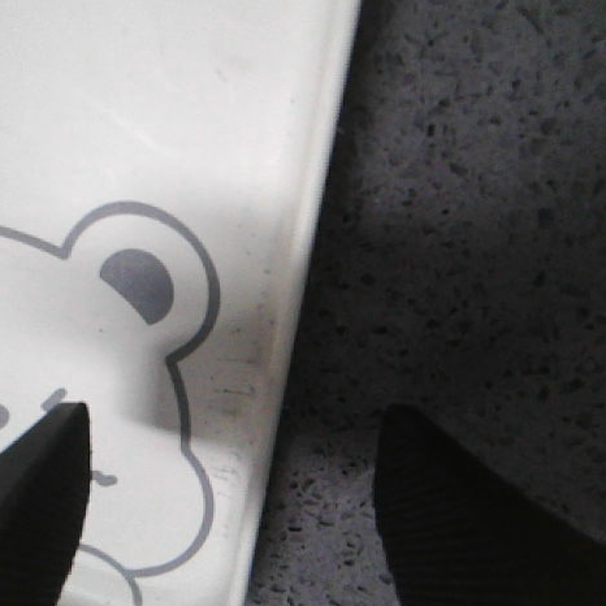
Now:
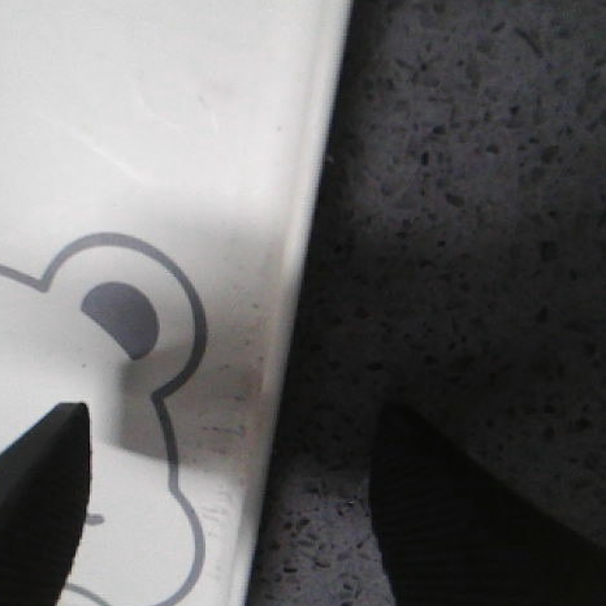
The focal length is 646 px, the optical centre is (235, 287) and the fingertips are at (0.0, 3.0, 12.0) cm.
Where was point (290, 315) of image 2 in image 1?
[300, 284]
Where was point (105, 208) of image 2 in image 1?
[126, 178]
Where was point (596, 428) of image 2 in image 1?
[588, 388]
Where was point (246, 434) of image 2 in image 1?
[256, 397]
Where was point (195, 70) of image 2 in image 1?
[216, 47]
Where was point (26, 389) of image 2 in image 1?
[45, 355]
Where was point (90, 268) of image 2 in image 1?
[109, 236]
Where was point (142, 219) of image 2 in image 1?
[160, 188]
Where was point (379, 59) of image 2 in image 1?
[388, 35]
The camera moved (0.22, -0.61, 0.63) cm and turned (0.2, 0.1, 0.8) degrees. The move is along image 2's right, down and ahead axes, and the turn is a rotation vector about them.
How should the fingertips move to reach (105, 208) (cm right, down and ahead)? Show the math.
Same point in image 1: (126, 178)
Lens distortion: small
Corrected for the turn = (126, 178) rotated by (-0.2, -0.1, -0.8) degrees = (123, 182)
Shift in y = 182 - 208 = -26 px
Pixels from centre = 182 - 287 = -105 px
Depth = (focal length * move down - pixels from centre * move ahead) / shift = (646 * (-0.61) - (-105) * 0.63) / (-26) = (-394.06 - (-66.15)) / (-26) = -327.91 / (-26) = 12.6 cm
Right of the camera = (x - centre x) * depth / focal length = (105 - 235) * 12.6 / 646 = -2.5 cm
Down from the camera = (y - centre y) * depth / focal length = (208 - 287) * 12.6 / 646 = -1.5 cm
Offset = (right, down, depth) - fingertips = (-2.5, -1.5, 12.6) - (0.0, 3.0, 12.0) = (-2.5, -4.5, 0.6) cm
Between the fingers? no
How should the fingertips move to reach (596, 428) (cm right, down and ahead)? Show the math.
Same point in image 1: (588, 388)
Lens distortion: small
Corrected for the turn = (588, 388) rotated by (-0.2, -0.1, -0.8) degrees = (588, 385)
Shift in y = 385 - 428 = -43 px
Pixels from centre = 385 - 287 = 98 px
Depth = (focal length * move down - pixels from centre * move ahead) / shift = (646 * (-0.61) - 98 * 0.63) / (-43) = (-394.06 - 61.74) / (-43) = -455.8 / (-43) = 10.6 cm
Right of the camera = (x - centre x) * depth / focal length = (596 - 235) * 10.6 / 646 = 5.9 cm
Down from the camera = (y - centre y) * depth / focal length = (428 - 287) * 10.6 / 646 = 2.3 cm
Offset = (right, down, depth) - fingertips = (5.9, 2.3, 10.6) - (0.0, 3.0, 12.0) = (5.9, -0.7, -1.4) cm
Between the fingers? no
